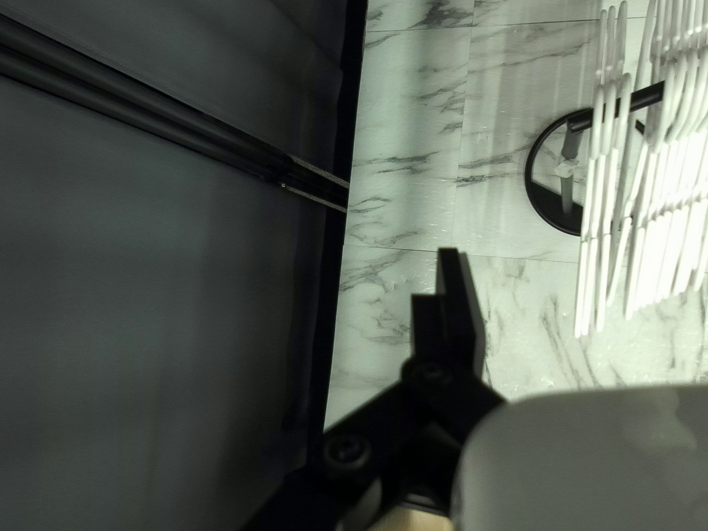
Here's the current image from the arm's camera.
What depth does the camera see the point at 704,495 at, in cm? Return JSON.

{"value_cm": 6.4}

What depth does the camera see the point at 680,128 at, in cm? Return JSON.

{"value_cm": 33.3}

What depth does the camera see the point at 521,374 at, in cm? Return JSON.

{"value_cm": 66.6}

